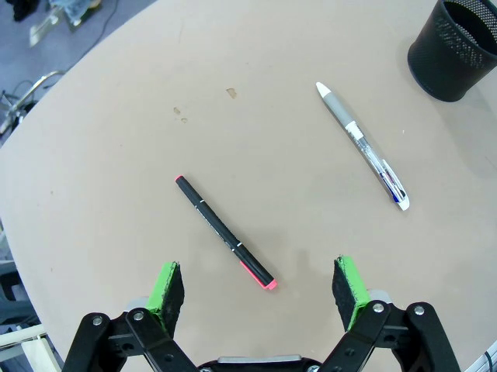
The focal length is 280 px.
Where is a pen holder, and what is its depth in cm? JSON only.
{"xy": [455, 46], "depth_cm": 15.9}
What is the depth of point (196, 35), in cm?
28.1
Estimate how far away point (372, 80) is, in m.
0.247
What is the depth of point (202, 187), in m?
0.259
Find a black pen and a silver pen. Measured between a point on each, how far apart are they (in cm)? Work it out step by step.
Black pen: at (223, 232), depth ≈ 24.2 cm
Silver pen: at (363, 144), depth ≈ 23.5 cm
Difference in the image plane ≈ 14.6 cm
Depth difference = 24.2 − 23.5 = 0.7 cm
Distance = √(difference in the image plane² + depth difference²) = √(14.6² + 0.7²) = 14.6 cm
